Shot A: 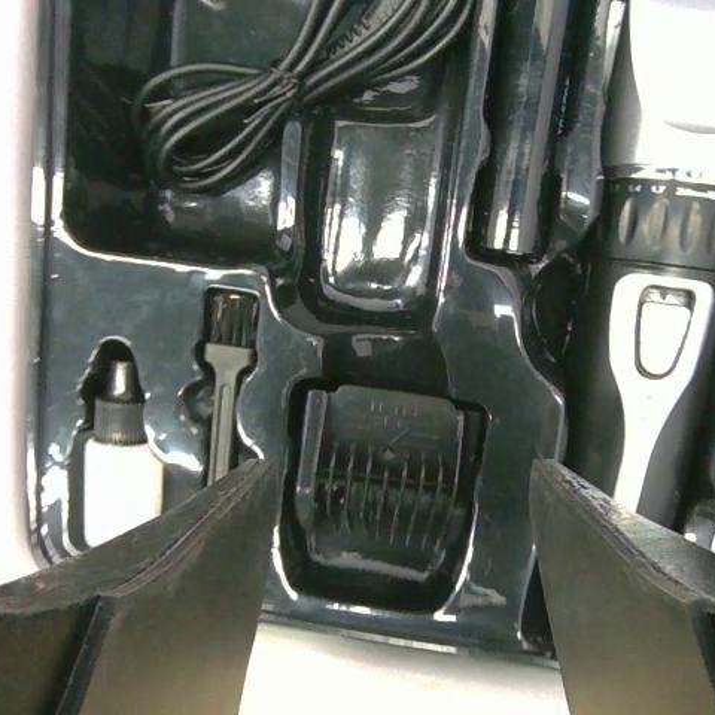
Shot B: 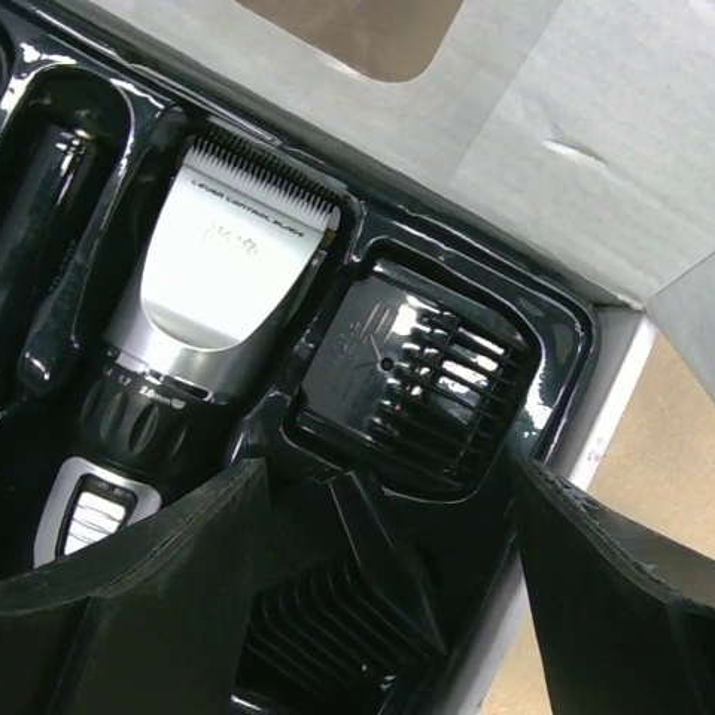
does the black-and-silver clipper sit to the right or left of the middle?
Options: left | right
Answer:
left
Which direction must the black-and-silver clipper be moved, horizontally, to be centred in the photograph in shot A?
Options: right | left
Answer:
left
